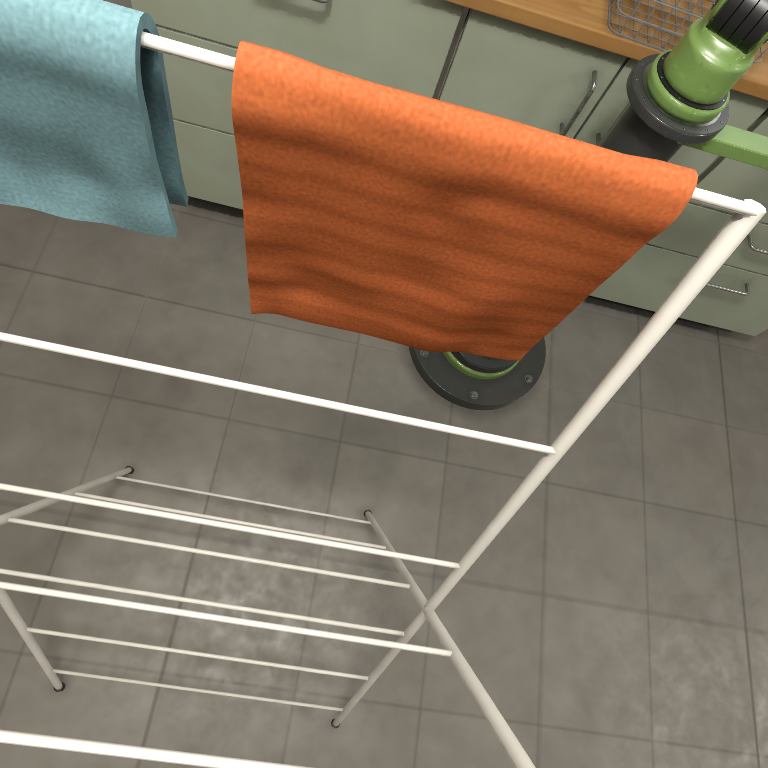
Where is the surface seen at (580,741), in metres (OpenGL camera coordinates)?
(0.481, -0.875, -1.423)

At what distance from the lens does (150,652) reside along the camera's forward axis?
1.306m

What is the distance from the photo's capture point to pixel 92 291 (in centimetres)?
158.4

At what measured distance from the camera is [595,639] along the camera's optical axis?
152.1cm

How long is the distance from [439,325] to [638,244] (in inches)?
6.41

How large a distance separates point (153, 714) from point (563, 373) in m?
1.401

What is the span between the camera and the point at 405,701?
137.6cm

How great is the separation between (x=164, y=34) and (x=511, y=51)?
0.694 metres

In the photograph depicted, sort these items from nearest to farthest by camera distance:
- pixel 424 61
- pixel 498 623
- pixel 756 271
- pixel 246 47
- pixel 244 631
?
pixel 246 47 → pixel 424 61 → pixel 244 631 → pixel 498 623 → pixel 756 271

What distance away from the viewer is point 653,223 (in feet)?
1.083

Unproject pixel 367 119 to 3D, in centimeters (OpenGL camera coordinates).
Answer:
(-0.8, 13.6, -29.8)

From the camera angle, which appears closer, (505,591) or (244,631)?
(244,631)

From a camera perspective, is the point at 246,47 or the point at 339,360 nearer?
the point at 246,47

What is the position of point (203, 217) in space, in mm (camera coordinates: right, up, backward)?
(-539, 497, -1737)

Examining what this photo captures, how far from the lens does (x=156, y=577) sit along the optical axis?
4.473ft

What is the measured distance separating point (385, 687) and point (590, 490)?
0.778 meters

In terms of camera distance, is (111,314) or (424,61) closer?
(424,61)

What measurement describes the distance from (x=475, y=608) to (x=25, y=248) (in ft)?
5.055

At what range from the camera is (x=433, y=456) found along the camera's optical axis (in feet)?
5.290

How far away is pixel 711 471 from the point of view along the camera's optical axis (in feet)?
5.835

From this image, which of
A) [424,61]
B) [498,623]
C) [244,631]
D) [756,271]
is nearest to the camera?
[424,61]

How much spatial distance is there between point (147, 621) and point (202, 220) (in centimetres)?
110.6

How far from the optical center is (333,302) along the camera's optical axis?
0.466 meters
